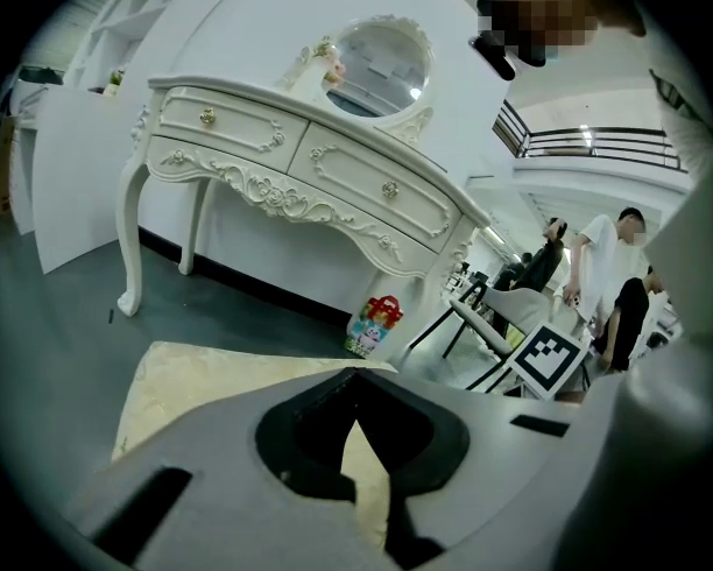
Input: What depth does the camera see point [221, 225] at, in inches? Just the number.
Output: 26.1
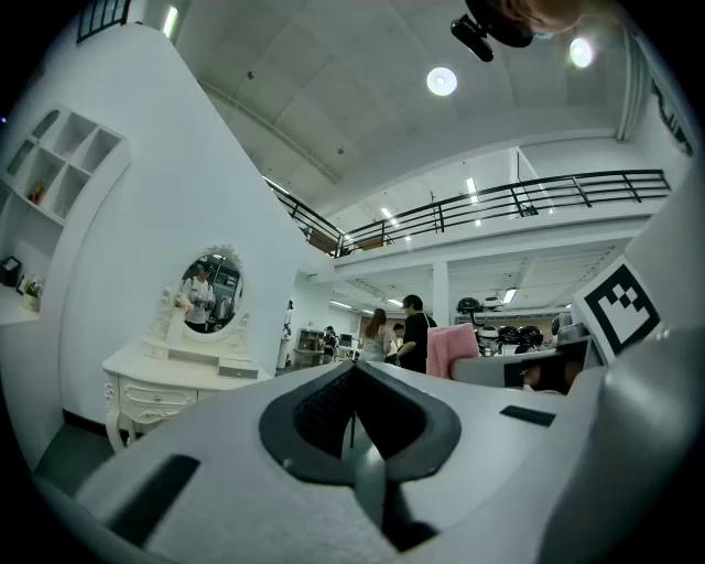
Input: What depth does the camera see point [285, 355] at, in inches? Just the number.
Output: 135.4
